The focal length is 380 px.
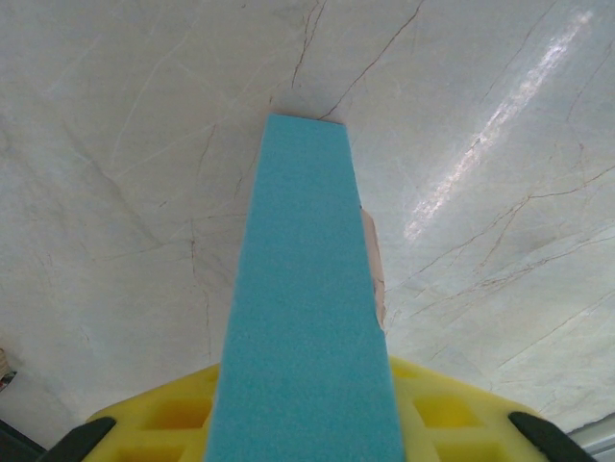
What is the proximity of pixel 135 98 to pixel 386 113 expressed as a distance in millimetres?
88

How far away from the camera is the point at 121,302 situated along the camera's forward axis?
8.40 inches

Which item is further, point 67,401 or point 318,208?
point 67,401

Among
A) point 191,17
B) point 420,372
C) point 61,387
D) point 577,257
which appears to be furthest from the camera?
point 61,387

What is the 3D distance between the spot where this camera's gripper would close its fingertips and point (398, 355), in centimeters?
14.4

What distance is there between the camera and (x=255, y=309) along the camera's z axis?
0.069 m

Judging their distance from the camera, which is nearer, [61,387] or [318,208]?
[318,208]

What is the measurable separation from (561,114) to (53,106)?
177 millimetres

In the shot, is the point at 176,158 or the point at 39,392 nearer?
the point at 176,158

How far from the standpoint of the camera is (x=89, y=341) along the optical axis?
24.5 centimetres

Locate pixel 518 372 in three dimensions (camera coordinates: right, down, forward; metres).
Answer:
(0.128, 0.083, 0.222)

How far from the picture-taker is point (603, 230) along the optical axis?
15.0 cm

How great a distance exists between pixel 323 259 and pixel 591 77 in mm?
105

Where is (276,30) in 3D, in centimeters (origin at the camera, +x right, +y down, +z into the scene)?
(-0.8, -6.1, 11.4)

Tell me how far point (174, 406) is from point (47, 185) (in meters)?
0.137

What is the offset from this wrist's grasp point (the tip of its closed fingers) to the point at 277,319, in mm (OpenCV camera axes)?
(-6, -20, -25)

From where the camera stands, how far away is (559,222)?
15.0 centimetres

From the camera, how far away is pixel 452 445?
5.7 centimetres

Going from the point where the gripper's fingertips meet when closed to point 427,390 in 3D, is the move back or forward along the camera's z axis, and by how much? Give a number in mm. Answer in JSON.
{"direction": "back", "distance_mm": 22}

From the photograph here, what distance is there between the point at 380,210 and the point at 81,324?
198 millimetres

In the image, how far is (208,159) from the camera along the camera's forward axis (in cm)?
14.7

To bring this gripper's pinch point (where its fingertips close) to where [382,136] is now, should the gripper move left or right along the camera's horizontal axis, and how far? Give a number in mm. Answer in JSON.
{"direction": "right", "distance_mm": 27}

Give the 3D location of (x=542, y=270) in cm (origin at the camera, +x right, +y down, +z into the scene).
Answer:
(10.7, 1.7, 16.7)

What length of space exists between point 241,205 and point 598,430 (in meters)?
0.290

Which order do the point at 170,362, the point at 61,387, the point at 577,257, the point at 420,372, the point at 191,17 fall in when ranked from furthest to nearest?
the point at 61,387 > the point at 170,362 > the point at 577,257 > the point at 191,17 > the point at 420,372

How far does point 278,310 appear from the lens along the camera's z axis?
69mm

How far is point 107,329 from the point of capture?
23.4 centimetres
